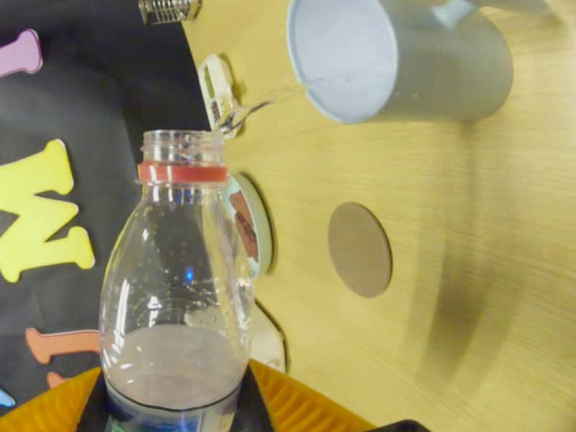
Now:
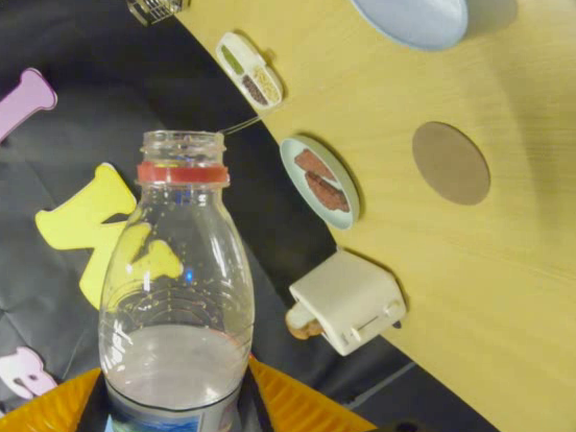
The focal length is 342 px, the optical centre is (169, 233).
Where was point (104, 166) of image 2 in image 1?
[57, 142]
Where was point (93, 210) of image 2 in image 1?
[31, 179]
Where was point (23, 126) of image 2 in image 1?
[0, 81]
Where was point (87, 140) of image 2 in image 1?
[52, 113]
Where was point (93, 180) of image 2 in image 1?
[42, 151]
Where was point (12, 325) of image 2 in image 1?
out of view
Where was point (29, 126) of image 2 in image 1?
[6, 83]
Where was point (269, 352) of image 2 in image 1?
hidden
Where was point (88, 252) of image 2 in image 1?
[12, 217]
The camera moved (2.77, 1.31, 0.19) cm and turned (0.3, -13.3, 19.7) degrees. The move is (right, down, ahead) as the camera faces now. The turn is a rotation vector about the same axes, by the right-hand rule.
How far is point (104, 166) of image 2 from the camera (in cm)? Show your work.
Match in image 1: (57, 142)
Lens distortion: too large to triangulate
Depth by eye ≈ 88.7 cm
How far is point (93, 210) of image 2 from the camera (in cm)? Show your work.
Match in image 1: (31, 179)
Lens distortion: too large to triangulate
Depth by eye ≈ 91.6 cm
